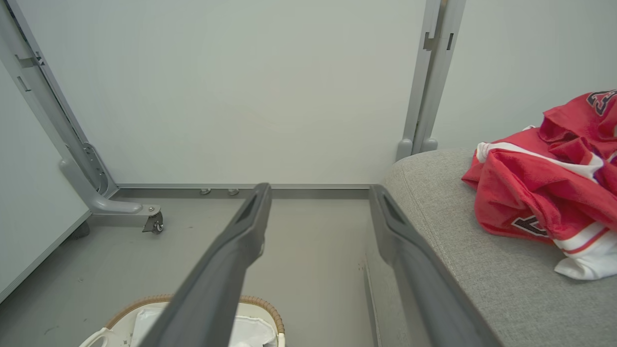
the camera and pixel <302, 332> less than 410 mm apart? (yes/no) no
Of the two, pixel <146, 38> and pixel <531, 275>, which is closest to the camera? pixel <531, 275>
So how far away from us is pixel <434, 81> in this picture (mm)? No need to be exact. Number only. 627
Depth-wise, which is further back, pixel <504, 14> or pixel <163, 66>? pixel <163, 66>
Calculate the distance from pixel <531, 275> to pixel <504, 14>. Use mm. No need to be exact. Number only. 604
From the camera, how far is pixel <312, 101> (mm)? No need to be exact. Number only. 683
